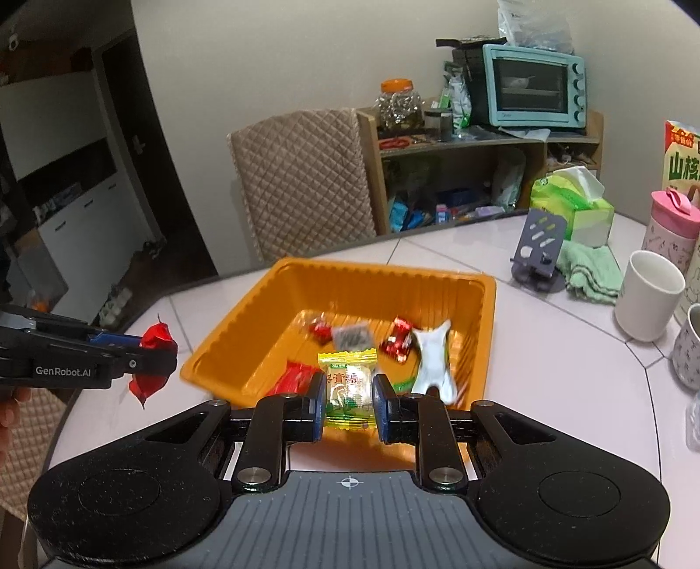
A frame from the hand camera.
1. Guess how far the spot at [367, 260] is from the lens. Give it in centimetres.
51.7 centimetres
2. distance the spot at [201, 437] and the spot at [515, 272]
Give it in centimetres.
45.6 centimetres
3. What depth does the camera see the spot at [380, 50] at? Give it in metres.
0.947 metres
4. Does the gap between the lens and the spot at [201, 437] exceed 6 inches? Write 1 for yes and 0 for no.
0
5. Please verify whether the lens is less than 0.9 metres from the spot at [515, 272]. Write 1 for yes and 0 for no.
1
